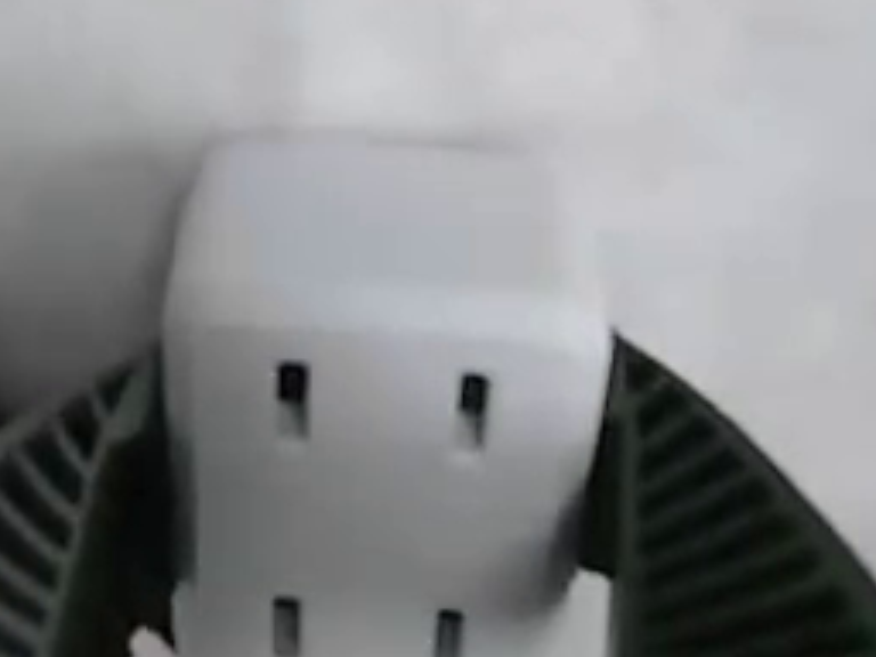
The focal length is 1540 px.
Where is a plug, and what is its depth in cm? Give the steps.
Position in the image: (384, 340)
Edges: (171, 444), (588, 475)
Size in the image = sqrt((588 - 171)^2 + (475 - 444)^2) = 418 px
Actual size: about 3.1 cm
Depth = focal length * actual size / size in the image = 1540 * 3.1 / 418 = 11.4 cm
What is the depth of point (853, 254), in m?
0.14
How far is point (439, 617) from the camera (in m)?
0.12
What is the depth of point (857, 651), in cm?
9.5
